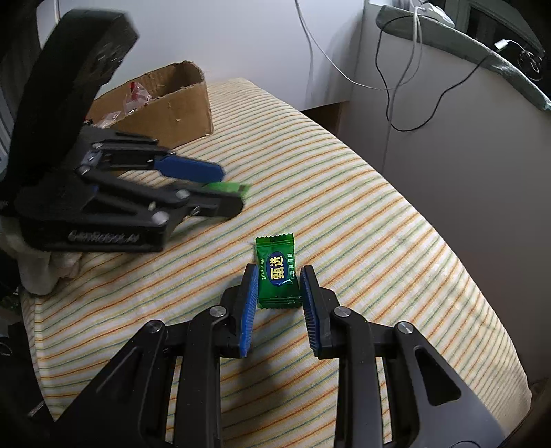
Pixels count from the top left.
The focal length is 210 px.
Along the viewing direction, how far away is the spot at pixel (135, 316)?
10.7 cm
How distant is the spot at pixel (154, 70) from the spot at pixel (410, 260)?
40.0 cm
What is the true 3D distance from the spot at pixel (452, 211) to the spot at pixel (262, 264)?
49.1 cm
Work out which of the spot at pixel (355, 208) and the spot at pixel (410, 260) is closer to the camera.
the spot at pixel (410, 260)
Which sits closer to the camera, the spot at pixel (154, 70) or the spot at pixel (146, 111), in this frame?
the spot at pixel (146, 111)
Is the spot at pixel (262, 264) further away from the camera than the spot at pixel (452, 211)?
no
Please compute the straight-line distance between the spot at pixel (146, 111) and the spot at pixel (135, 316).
16.8 cm
